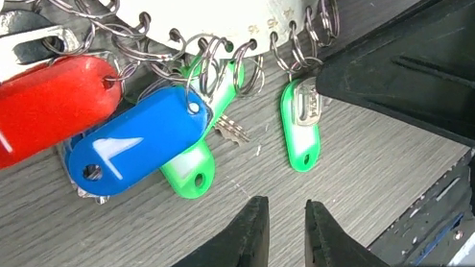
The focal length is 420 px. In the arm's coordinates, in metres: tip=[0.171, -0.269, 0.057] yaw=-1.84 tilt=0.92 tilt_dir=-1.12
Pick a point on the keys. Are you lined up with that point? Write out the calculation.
Keys: pixel (133, 139)
Spot straight below the gripper: (214, 173)
Offset right in the image ≈ -0.039 m
Offset up in the image ≈ 0.026 m
Image right, in the arm's axes = (cos(yaw), sin(yaw)) = (cos(-1.84), sin(-1.84)) = (-0.266, -0.964)
Image up, in the arm's axes = (-sin(yaw), cos(yaw)) = (0.964, -0.266)
Move = offset right × image right + offset up × image up = -0.039 × (-0.266, -0.964) + 0.026 × (0.964, -0.266) = (0.035, 0.031) m
Goal = tip + move = (0.171, -0.269) + (0.035, 0.031) = (0.206, -0.238) m
Distance to move = √(0.035² + 0.031²) = 0.047 m
Lined up (within 0.02 m)? 0.047 ≥ 0.02, so no
